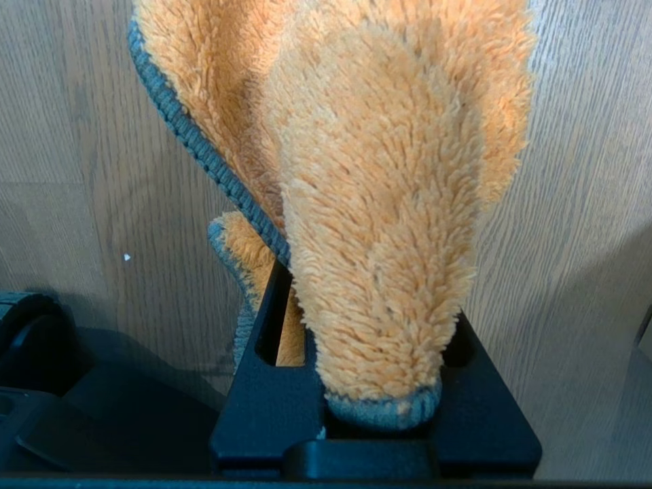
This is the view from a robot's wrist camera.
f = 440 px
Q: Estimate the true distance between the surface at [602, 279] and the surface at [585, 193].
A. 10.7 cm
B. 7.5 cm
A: A.
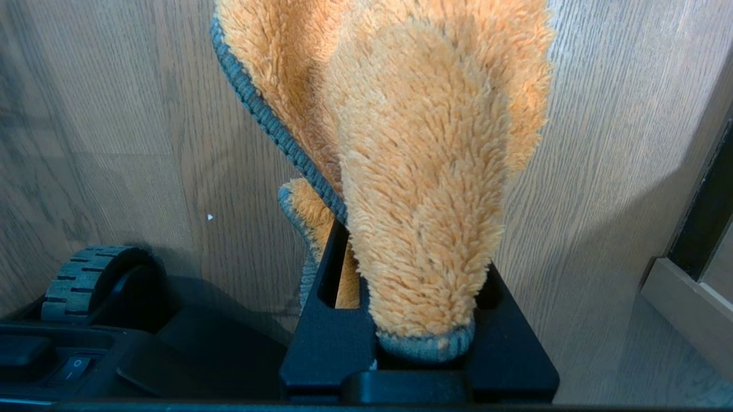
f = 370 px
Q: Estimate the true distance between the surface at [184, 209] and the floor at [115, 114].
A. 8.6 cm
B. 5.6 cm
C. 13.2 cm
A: C.
